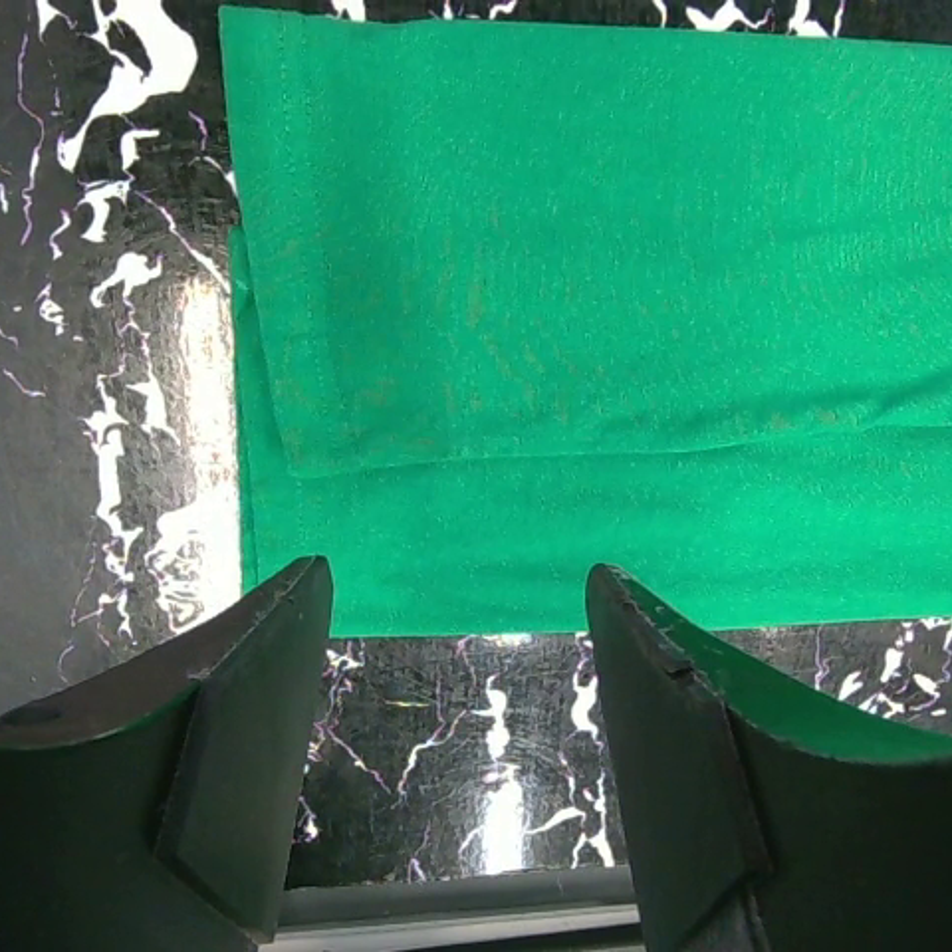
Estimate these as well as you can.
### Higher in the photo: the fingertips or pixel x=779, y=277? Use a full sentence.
Pixel x=779, y=277 is higher in the photo.

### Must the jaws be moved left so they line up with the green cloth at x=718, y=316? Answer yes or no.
No

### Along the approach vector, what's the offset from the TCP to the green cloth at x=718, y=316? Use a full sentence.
Only counting the approach direction, the green cloth at x=718, y=316 is forward of the fingertip plane by 11.8 centimetres.

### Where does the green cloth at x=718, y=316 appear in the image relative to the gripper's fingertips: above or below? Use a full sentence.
In the image, the green cloth at x=718, y=316 is above the gripper's fingertips.

